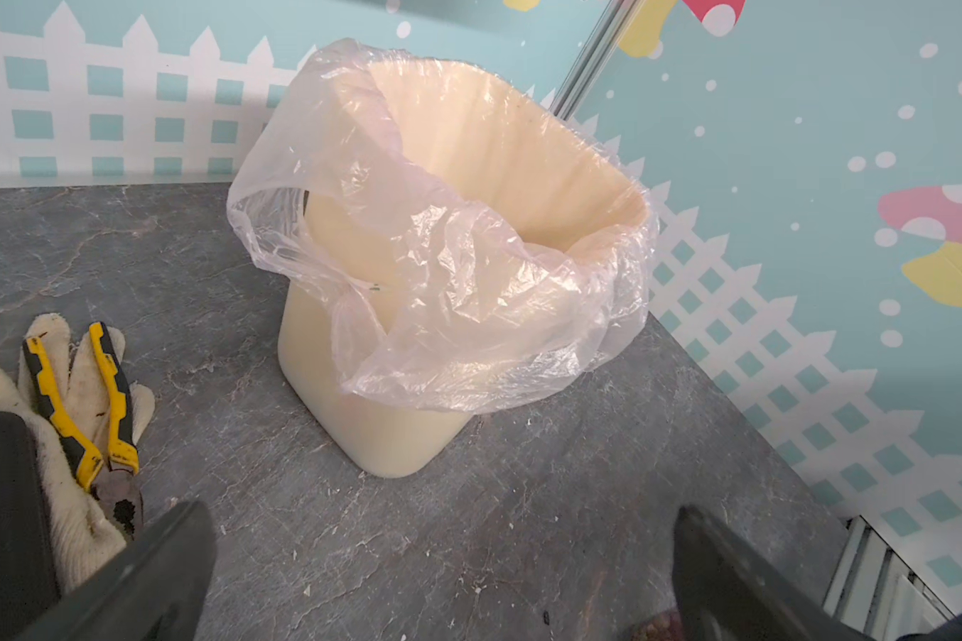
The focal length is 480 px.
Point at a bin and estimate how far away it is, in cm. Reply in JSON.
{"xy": [454, 228], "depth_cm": 21.2}
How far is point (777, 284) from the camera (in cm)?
70.0
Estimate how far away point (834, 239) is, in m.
0.645
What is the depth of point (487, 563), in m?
0.399
